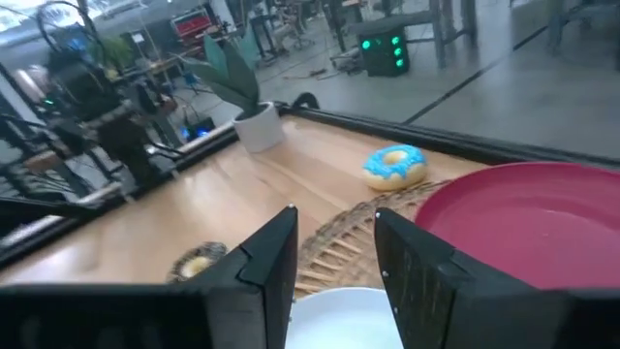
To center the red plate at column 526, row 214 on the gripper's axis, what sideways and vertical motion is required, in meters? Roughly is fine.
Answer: Go 0.19m to the right and 0.08m down.
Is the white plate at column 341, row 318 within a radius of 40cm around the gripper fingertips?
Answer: Yes
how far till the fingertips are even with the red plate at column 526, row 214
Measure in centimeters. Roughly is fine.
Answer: I'd say 16cm.
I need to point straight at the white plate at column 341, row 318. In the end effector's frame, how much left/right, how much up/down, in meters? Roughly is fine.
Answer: It's 0.01m to the right and 0.14m down.
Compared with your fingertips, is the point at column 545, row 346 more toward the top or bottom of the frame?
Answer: The point at column 545, row 346 is nearer the bottom of the frame than the fingertips.
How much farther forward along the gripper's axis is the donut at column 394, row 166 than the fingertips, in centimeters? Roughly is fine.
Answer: Still 28cm.
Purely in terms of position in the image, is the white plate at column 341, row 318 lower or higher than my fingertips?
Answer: The white plate at column 341, row 318 is lower in the image.
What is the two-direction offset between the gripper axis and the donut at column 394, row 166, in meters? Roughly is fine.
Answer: You'd move 0.10m to the right and 0.07m down.
